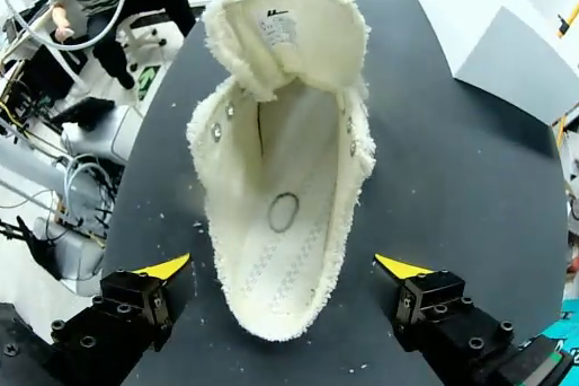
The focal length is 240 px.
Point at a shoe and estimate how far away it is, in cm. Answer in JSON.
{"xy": [282, 146], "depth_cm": 20.9}
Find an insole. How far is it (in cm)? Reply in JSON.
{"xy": [285, 239], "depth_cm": 17.9}
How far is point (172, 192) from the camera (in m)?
0.203
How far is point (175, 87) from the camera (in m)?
0.246
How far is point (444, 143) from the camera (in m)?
0.218
